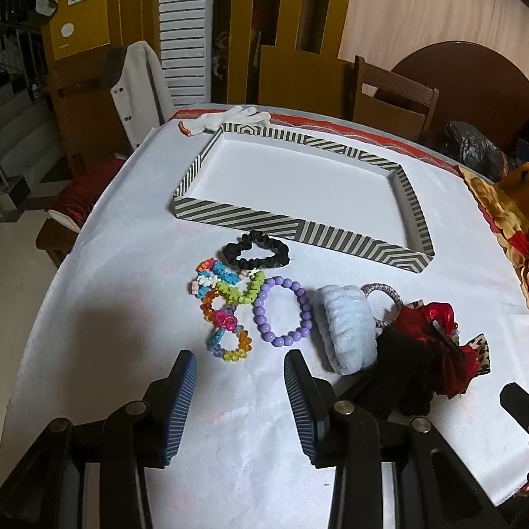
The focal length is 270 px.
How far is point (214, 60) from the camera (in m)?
0.865
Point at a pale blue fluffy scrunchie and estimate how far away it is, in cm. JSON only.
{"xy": [343, 315], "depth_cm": 22.0}
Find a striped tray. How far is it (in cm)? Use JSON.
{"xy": [312, 232], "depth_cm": 28.9}
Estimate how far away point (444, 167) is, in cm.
50.7
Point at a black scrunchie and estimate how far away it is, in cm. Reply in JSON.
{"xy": [232, 250], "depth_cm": 28.1}
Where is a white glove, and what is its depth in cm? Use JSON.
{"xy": [237, 115], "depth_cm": 48.9}
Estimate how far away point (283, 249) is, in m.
0.289
